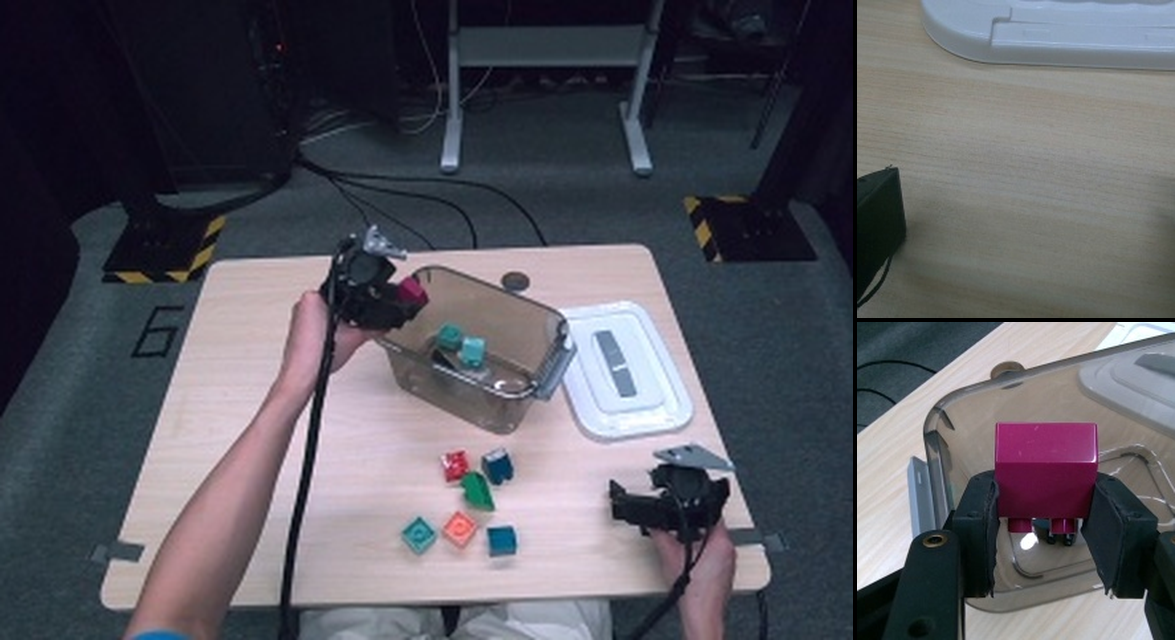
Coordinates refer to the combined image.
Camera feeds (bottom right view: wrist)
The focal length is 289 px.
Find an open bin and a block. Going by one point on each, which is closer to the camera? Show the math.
Open bin: pixel (1107, 362), depth ≈ 23.1 cm
Block: pixel (1045, 472), depth ≈ 9.4 cm
Depths: 9.4 < 23.1
Closer: block
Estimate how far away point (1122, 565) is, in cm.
7.4
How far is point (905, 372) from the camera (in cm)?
133.0
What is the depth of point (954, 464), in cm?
23.1
